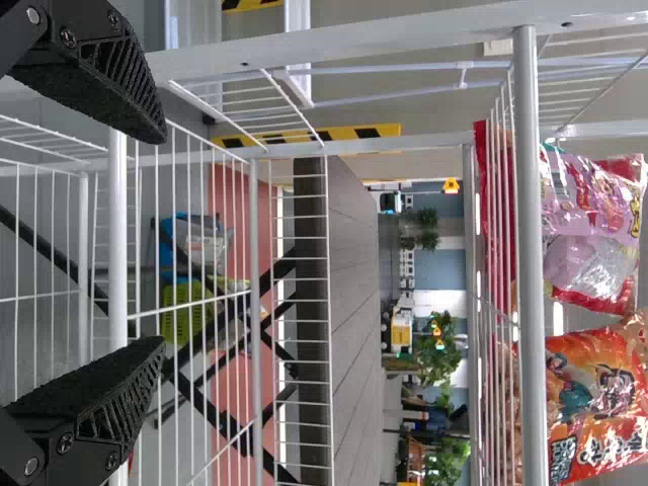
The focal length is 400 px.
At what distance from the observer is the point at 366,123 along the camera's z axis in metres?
1.531

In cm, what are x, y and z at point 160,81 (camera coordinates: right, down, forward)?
(-11.5, -11.1, 27.8)

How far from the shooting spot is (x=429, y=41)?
22.4cm

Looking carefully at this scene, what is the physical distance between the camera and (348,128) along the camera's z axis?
1550 millimetres

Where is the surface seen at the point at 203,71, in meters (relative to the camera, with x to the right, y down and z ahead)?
(-0.082, -0.114, 0.270)

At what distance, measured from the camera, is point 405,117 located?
4.879ft

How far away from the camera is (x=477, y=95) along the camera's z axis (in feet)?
4.618

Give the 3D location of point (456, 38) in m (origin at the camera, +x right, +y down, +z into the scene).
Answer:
(0.075, -0.112, 0.221)

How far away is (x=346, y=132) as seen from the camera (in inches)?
61.36

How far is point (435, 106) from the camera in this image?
4.765ft

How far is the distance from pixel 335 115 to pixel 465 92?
1.585 feet

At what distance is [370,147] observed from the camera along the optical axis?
1.626 feet

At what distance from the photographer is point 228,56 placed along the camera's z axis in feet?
0.855
